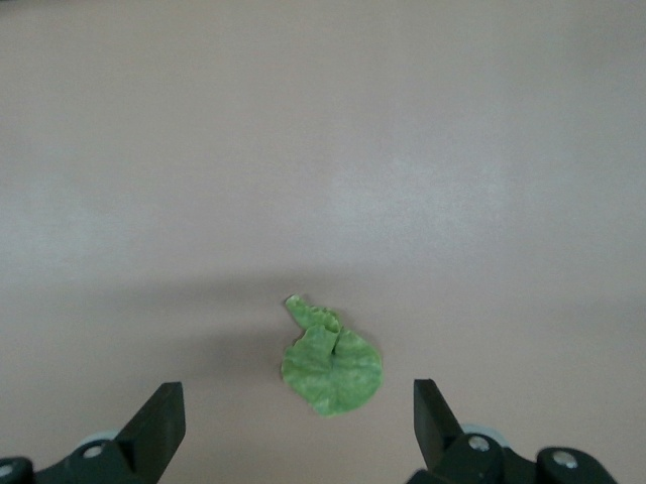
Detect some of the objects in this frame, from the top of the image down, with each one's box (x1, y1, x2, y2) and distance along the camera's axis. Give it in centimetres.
1. green leaf: [285, 295, 341, 333], 44.7 cm
2. green leaf: [282, 325, 383, 416], 44.6 cm

